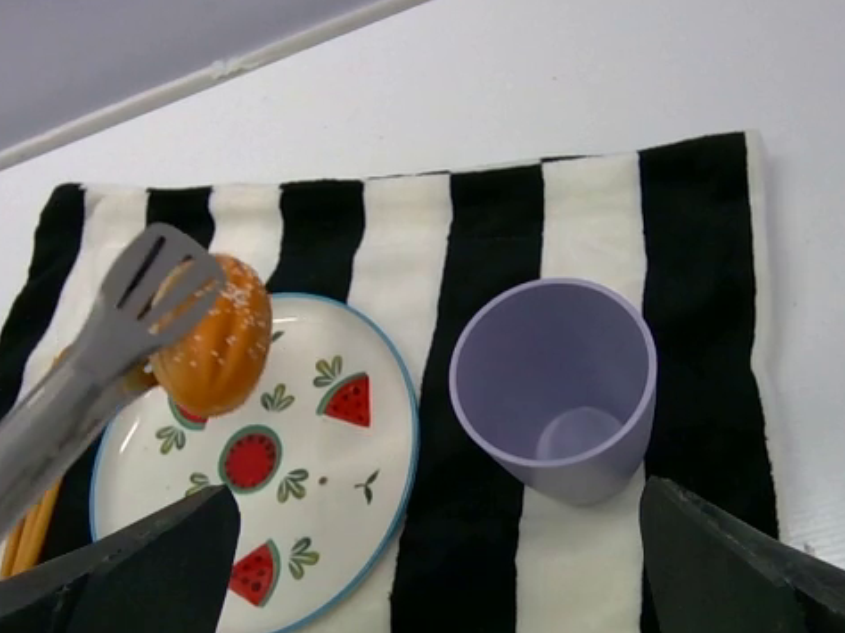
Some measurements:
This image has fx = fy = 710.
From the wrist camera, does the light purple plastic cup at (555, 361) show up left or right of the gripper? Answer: right
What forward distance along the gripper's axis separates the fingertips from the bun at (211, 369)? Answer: ~13.4 cm
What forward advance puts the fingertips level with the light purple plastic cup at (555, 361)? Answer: ~14.4 cm
